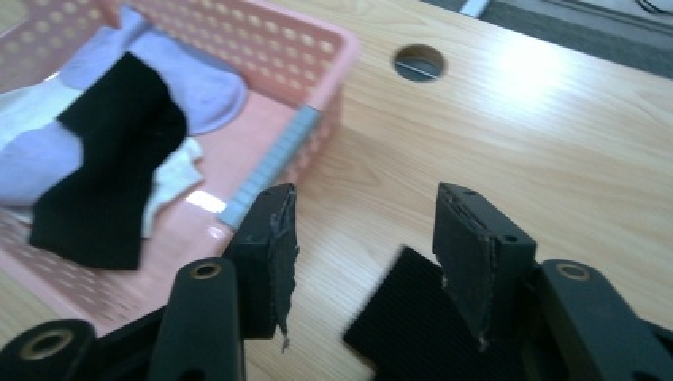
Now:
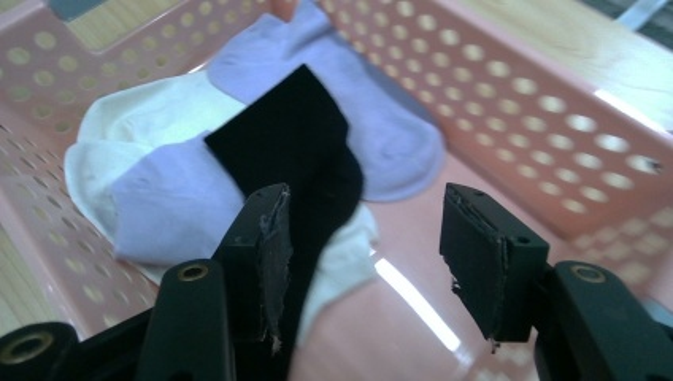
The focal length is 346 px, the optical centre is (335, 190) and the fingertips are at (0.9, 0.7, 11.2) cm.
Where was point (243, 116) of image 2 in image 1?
[84, 98]
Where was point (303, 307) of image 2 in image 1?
[144, 208]
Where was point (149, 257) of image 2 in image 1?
[14, 200]
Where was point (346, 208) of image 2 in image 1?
[174, 141]
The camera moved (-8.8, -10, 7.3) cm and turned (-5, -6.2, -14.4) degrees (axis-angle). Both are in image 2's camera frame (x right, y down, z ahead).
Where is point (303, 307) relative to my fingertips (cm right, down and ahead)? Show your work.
Same point in image 1: (144, 208)
Lens distortion: small
With the camera's turn undone = (144, 208) rotated by (5, 6.2, 14.4) degrees = (194, 137)
Parallax in y = 137 − 307 = -170 px
Pixels from centre = 137 − 190 = -53 px
Depth = (focal length × move down − pixels from centre × move ahead) / parallax = (346 × (-10) − (-53) × 7.3) / (-170) = (-3460 − (-386.9)) / (-170) = -3073.1 / (-170) = 18.1 cm
Right of the camera = (x − centre x) × depth / focal length = (303 − 335) × 18.1 / 346 = -1.7 cm
Down from the camera = (y − centre y) × depth / focal length = (307 − 190) × 18.1 / 346 = 6.1 cm
Offset = (right, down, depth) − fingertips = (-1.7, 6.1, 18.1) − (0.9, 0.7, 11.2) = (-2.6, 5.4, 6.9) cm
Between the fingers? no
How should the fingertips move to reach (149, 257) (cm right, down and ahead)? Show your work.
Same point in image 1: (14, 200)
Lens distortion: small
With the camera's turn undone = (14, 200) rotated by (5, 6.2, 14.4) degrees = (85, 101)
Parallax in y = 101 − 257 = -156 px
Pixels from centre = 101 − 190 = -89 px
Depth = (focal length × move down − pixels from centre × move ahead) / parallax = (346 × (-10) − (-89) × 7.3) / (-156) = (-3460 − (-649.7)) / (-156) = -2810.3 / (-156) = 18.0 cm
Right of the camera = (x − centre x) × depth / focal length = (149 − 335) × 18.0 / 346 = -9.7 cm
Down from the camera = (y − centre y) × depth / focal length = (257 − 190) × 18.0 / 346 = 3.5 cm
Offset = (right, down, depth) − fingertips = (-9.7, 3.5, 18.0) − (0.9, 0.7, 11.2) = (-10.6, 2.8, 6.8) cm
Between the fingers? no
